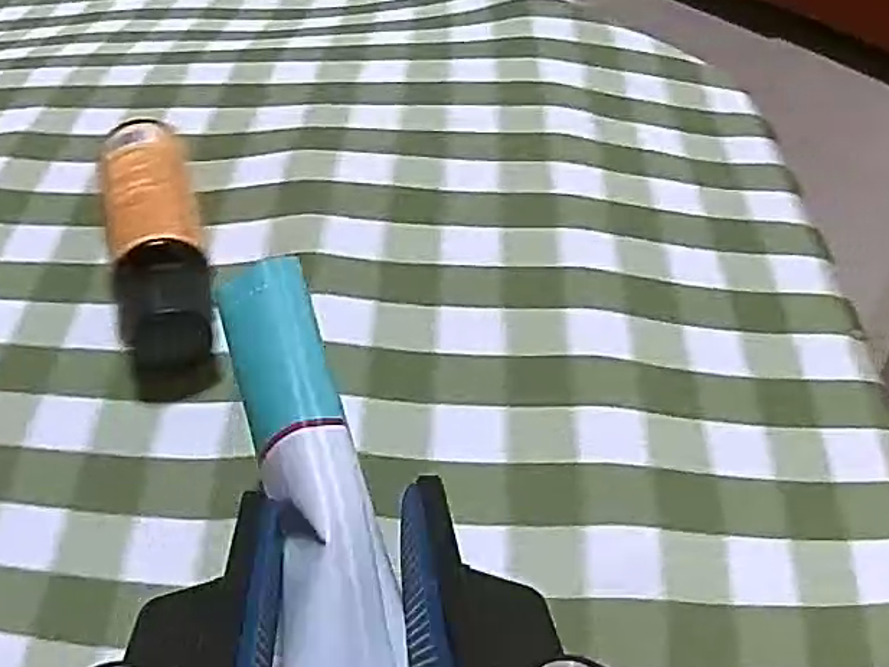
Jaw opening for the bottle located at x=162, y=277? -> Around 0.021 meters.
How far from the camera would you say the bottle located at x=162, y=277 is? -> Around 0.183 meters.
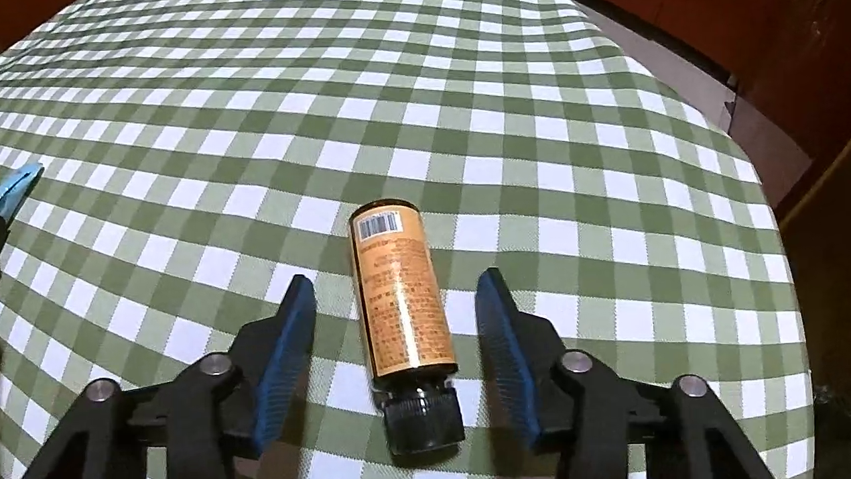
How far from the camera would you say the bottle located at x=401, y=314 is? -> Around 0.101 meters.
